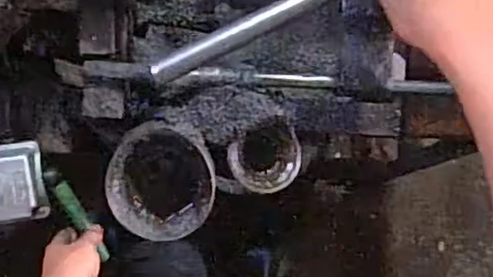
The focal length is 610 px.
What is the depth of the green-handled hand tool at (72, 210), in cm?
71.1
